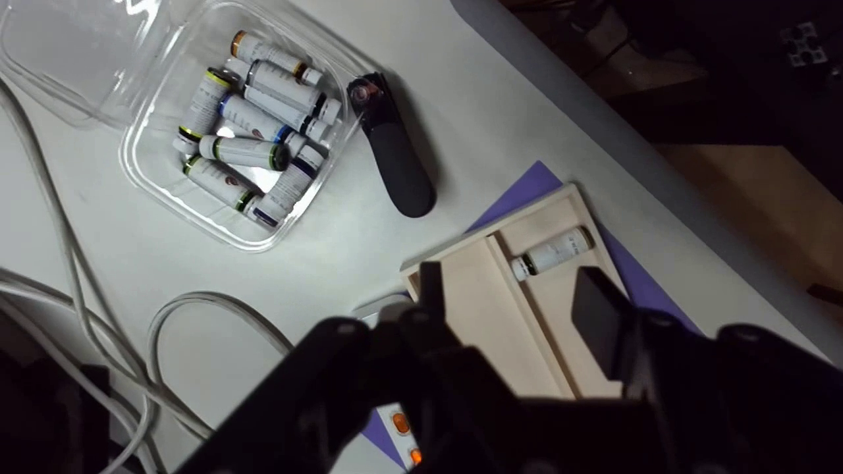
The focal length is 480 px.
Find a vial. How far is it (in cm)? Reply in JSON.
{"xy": [569, 244], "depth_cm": 44.9}
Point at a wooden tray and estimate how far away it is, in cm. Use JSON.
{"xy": [508, 316], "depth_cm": 48.9}
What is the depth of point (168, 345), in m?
0.500
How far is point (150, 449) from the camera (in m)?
0.522
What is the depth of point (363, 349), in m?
0.115
